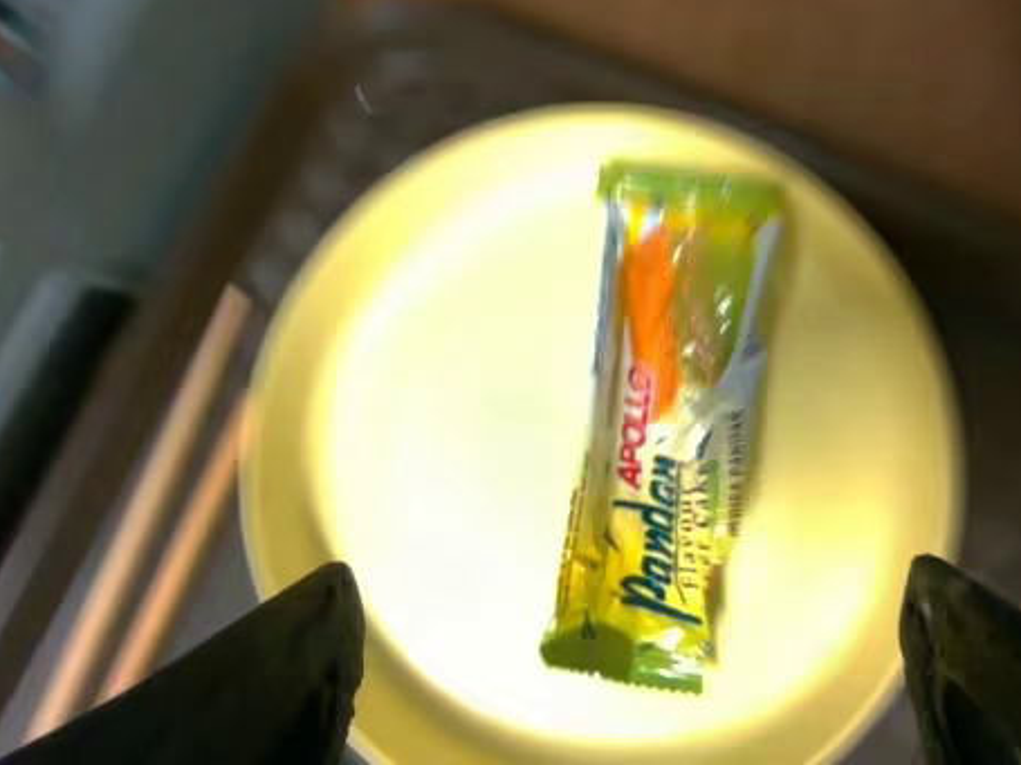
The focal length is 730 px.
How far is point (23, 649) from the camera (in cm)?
22.2
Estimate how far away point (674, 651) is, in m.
0.190
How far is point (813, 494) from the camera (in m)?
0.193
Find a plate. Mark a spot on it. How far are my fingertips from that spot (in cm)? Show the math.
Where the fingertips would meet: pixel (615, 625), depth ≈ 9.5 cm
Plate: pixel (422, 373), depth ≈ 21.2 cm
Ahead = object depth − fingertip depth = 21.2 − 9.5 = 11.7 cm
Right of the fingertips ≈ -5.6 cm
Down from the fingertips ≈ -3.0 cm
Distance = √(ahead² + right² + down²) = √(11.7² + (-5.6)² + (-3.0)²) = 13.3 cm
